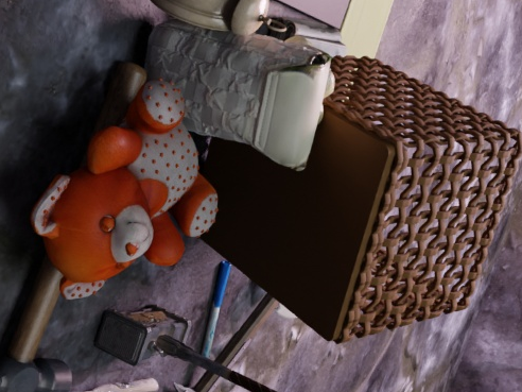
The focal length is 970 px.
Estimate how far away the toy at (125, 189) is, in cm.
82.7
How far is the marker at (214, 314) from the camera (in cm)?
122.8
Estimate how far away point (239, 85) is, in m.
0.860
